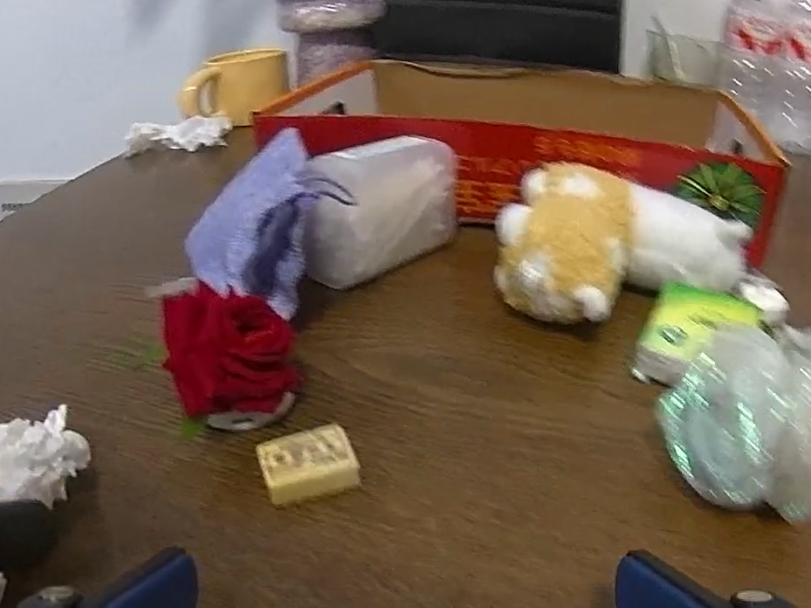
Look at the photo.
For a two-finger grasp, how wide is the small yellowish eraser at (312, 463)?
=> 31 mm
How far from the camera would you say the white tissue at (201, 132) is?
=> 586 mm
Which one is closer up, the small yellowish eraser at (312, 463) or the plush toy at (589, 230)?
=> the small yellowish eraser
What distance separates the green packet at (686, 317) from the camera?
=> 266 mm
